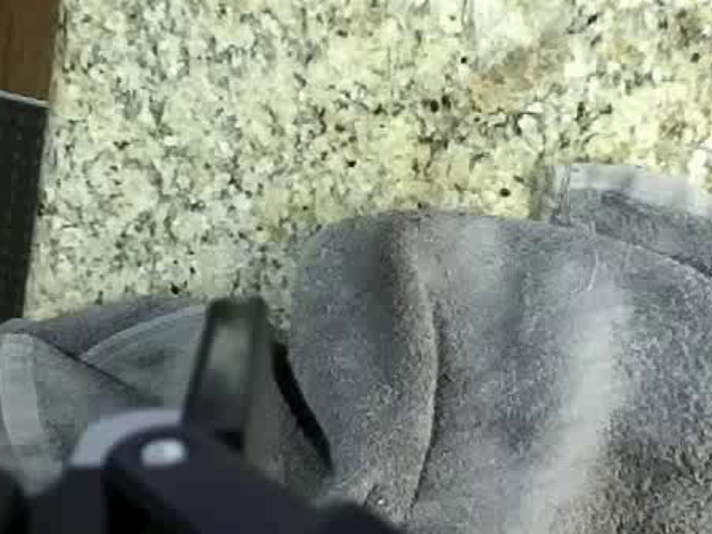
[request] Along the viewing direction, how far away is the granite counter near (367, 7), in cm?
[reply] 57.8 centimeters
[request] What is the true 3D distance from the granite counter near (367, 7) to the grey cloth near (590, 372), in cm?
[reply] 21.2 centimeters
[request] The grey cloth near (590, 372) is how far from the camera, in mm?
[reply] 573 millimeters
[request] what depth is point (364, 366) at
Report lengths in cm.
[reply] 54.0 centimeters
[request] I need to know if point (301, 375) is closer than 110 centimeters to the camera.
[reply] yep
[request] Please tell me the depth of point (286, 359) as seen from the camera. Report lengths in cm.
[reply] 58.8 centimeters
